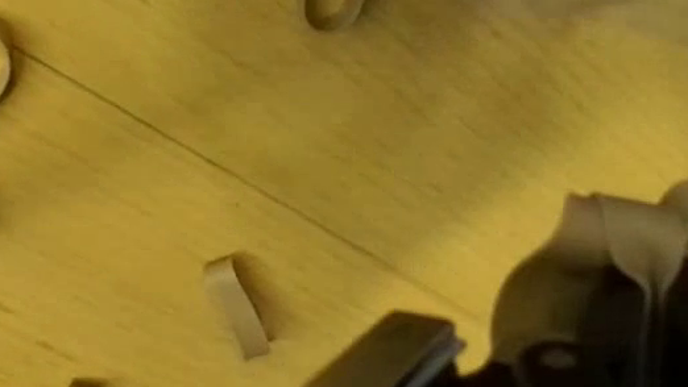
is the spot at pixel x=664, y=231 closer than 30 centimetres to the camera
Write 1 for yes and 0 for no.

1

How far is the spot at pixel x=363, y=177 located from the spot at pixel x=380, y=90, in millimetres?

About 40 millimetres

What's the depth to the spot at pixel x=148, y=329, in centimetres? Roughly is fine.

About 42 centimetres

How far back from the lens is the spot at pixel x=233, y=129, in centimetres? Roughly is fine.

About 38 centimetres

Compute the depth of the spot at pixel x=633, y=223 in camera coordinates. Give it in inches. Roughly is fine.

About 6 inches

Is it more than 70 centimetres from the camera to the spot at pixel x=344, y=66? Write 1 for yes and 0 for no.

0

